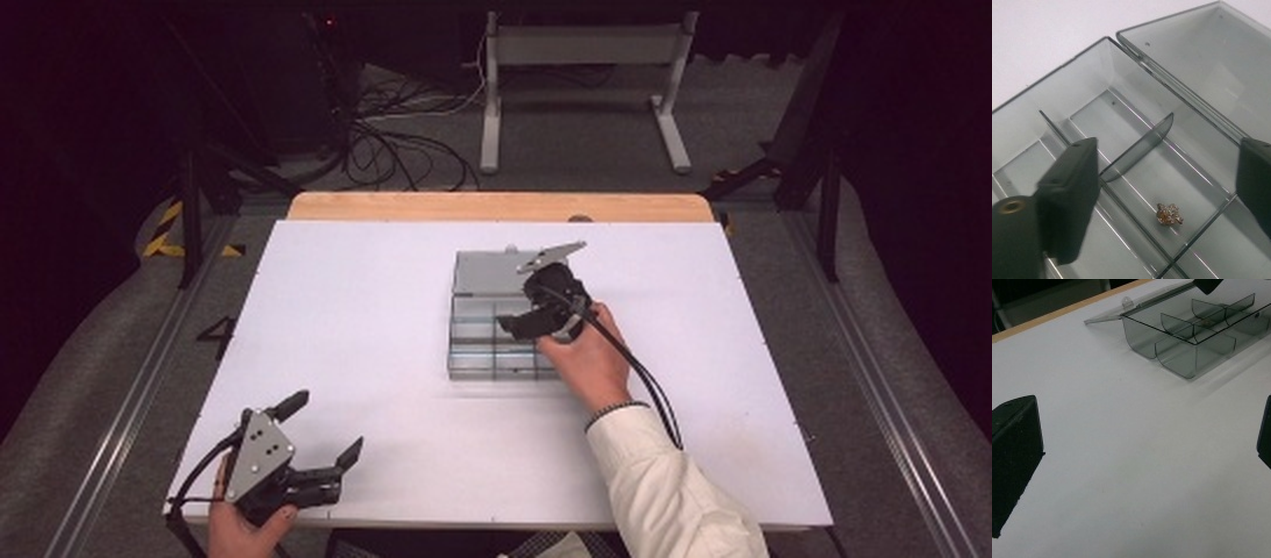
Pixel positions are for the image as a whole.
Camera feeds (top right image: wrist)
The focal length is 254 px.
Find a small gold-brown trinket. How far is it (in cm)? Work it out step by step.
Location: (1170, 213)
Opposite edges: (1156, 215), (1179, 215)
Size in pixels = 1179 - 1156 = 23 px
Real size: about 1.4 cm
Distance = focal length * real size / size in pixels = 254 * 1.4 / 23 = 15.5 cm
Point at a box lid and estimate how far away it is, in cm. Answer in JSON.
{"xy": [1268, 75], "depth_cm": 19.8}
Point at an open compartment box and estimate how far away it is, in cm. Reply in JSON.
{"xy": [1012, 144], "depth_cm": 16.5}
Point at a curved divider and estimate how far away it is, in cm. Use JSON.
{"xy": [1140, 152], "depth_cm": 16.1}
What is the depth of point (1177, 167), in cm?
16.6
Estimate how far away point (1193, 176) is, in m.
0.163
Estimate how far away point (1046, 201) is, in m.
0.064
